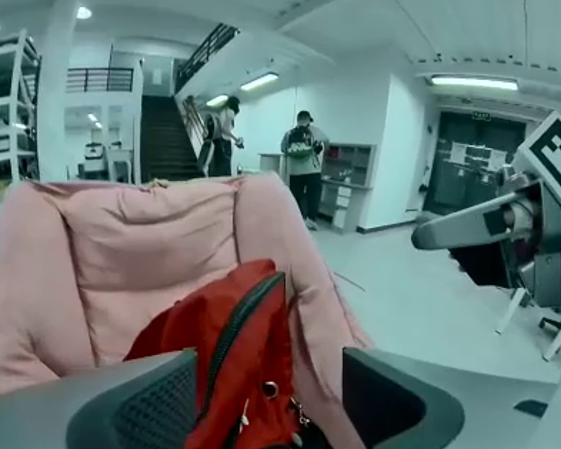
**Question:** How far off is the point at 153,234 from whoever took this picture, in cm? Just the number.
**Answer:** 39.0

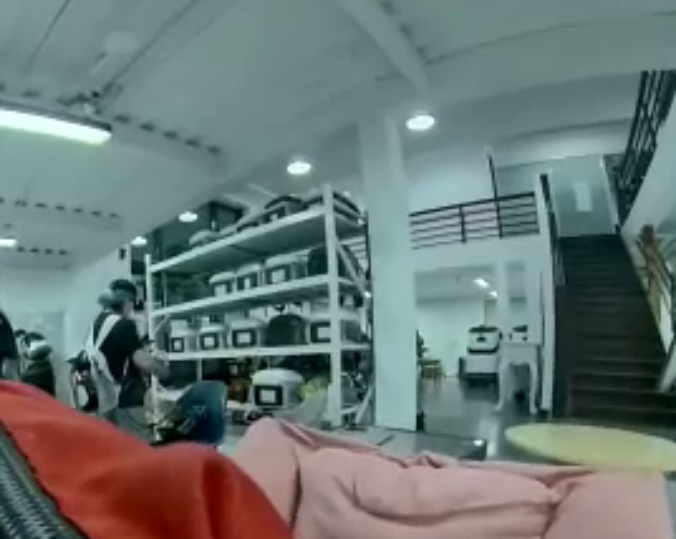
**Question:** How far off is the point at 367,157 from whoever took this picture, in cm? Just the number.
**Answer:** 303.8

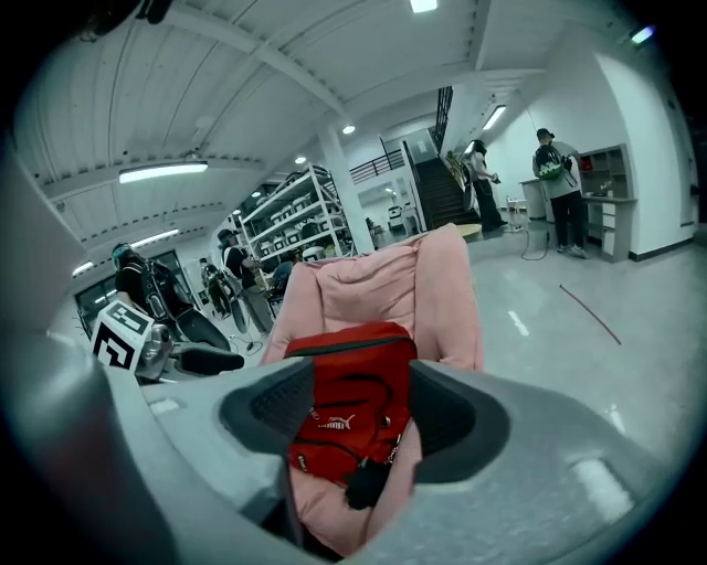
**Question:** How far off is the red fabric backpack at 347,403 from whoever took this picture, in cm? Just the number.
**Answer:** 30.9

